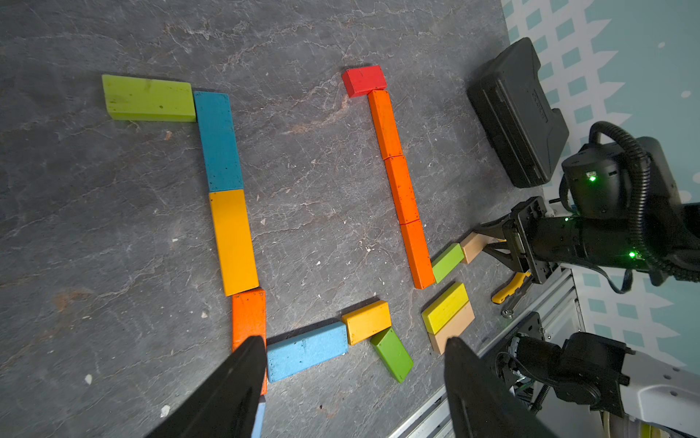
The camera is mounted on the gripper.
Which is nearer to us in this shot, point (514, 110) or point (606, 347)? Reply in plain English.
Weighing point (514, 110) against point (606, 347) for camera distance, the nearer is point (606, 347).
How far is point (117, 246) from me, looking through this camera, in inches? Reply in plain English.
Point (117, 246) appears at a camera distance of 7.8 in.
Estimate how far from the lens point (611, 398) is. (Unit: inches) Reply in plain English.
Point (611, 398) appears at a camera distance of 12.6 in.
Say how far point (350, 162) is from point (117, 246). (Unit: inches) Reply in plain English.
The distance separating point (350, 162) and point (117, 246) is roughly 9.5 in.
Check the photo: how much farther is point (335, 406) than point (156, 91), in inches? Reply in plain English.
From the viewpoint, point (335, 406) is farther than point (156, 91) by approximately 2.4 in.
What's the depth to point (350, 162), in inches? Reply in plain English.
The depth of point (350, 162) is 12.6 in.
I'm wondering how far point (156, 91) is from point (514, 110). (Unit: inches) Reply in plain English.
In the real scene, point (514, 110) and point (156, 91) are separated by 20.4 in, point to point.
